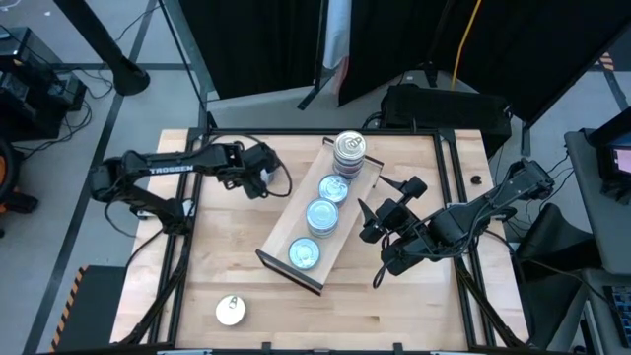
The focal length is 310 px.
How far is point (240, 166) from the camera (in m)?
0.779
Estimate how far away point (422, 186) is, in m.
0.685
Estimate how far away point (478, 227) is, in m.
0.873
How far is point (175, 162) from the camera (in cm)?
70.6
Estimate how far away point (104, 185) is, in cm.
67.1
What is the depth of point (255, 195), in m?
0.895
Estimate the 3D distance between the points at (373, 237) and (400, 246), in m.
0.115
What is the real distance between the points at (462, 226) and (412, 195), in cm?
12.5
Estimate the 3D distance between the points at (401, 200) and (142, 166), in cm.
57.1
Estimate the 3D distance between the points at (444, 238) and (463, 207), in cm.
7.3
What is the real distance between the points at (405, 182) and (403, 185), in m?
0.008
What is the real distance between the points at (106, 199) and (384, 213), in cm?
60.1
